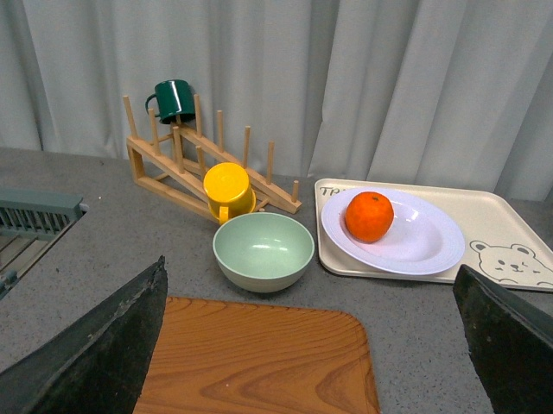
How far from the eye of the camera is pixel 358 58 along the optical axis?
602mm

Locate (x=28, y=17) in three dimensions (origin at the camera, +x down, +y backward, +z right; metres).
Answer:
(-0.353, -0.621, -0.450)

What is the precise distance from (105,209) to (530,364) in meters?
0.652

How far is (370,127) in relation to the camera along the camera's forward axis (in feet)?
2.256

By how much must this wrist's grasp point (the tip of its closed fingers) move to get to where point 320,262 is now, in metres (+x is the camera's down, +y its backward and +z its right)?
(0.057, -0.416, 0.057)

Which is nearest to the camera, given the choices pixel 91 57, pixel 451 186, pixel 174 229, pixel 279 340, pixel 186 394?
pixel 186 394

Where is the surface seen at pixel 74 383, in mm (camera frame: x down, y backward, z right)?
(31, -61, -36)

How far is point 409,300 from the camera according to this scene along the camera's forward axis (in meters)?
0.470

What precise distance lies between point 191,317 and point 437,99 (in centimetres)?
56.2

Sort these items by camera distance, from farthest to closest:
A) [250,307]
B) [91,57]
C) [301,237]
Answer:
[91,57], [301,237], [250,307]

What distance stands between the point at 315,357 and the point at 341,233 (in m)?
0.219

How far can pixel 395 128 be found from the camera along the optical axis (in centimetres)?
66.1

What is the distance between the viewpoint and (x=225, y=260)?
465 millimetres

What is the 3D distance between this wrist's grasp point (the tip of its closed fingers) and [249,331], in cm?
32.3

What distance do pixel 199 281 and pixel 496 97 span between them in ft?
2.008

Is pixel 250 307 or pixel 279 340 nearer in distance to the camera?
pixel 279 340

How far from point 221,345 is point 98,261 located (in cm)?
24.2

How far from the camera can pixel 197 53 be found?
637 mm

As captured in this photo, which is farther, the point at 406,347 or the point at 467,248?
the point at 467,248

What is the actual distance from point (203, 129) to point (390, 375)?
0.555 m

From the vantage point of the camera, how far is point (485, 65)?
60.0 centimetres

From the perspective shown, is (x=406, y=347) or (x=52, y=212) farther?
(x=52, y=212)

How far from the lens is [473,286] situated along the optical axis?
9.0cm

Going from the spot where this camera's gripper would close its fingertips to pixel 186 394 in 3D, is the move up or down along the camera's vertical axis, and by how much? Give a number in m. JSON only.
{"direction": "down", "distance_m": 0.160}

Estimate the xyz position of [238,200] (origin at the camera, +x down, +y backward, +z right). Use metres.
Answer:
(-0.017, -0.505, -0.055)

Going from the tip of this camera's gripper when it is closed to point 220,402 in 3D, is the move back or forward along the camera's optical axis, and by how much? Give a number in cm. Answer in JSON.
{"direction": "forward", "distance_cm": 22.8}

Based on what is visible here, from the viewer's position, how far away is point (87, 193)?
2.146 ft
